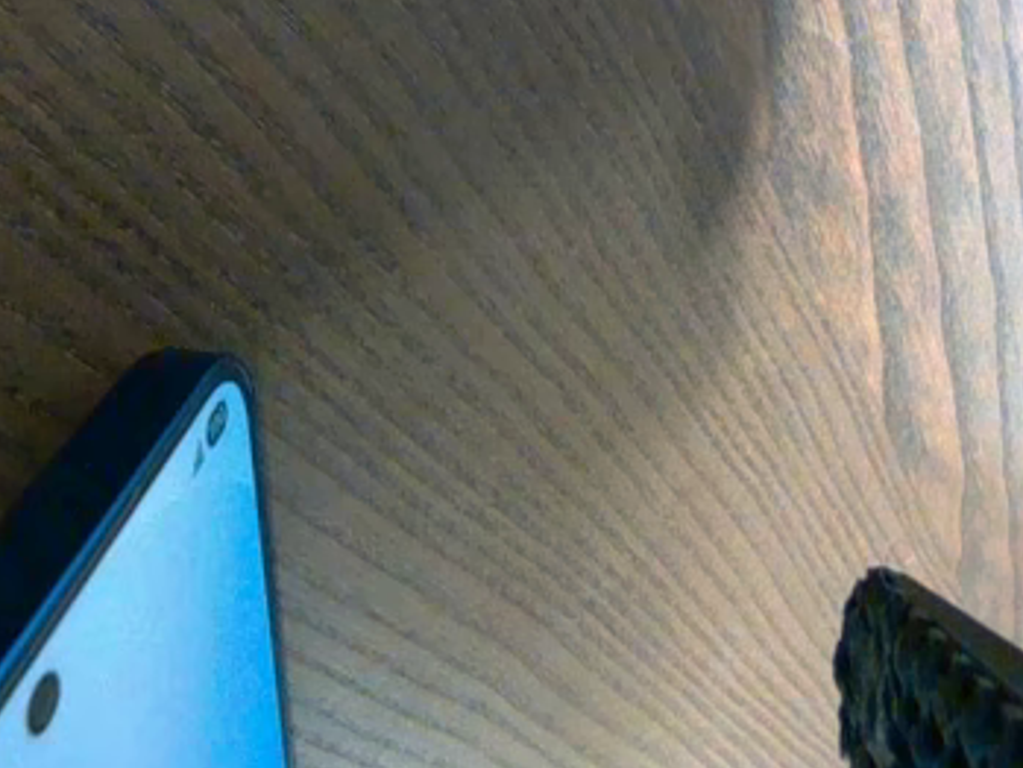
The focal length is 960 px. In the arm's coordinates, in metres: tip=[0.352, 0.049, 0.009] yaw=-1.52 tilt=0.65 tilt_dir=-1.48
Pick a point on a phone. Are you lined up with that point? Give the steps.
Phone: pixel (71, 693)
Where the gripper would land if lowered vertically: (371, 506)
Offset right in the image ≈ -0.037 m
Offset up in the image ≈ 0.015 m, after correcting for the viewing angle (in raw pixels, the point is below the landing spot)
Image right, in the arm's axes = (cos(yaw), sin(yaw)) = (cos(-1.52), sin(-1.52)) = (0.051, -0.999)
Image up, in the arm's axes = (-sin(yaw), cos(yaw)) = (0.999, 0.051)
Move = offset right * image right + offset up * image up = -0.037 * (0.051, -0.999) + 0.015 * (0.999, 0.051) = (0.013, 0.038) m
Target = tip + move = (0.352, 0.049) + (0.013, 0.038) = (0.365, 0.087) m
Distance to move = sqrt(0.013^2 + 0.038^2) = 0.040 m
Lined up (within 0.02 m)? 0.040 >= 0.02, so no
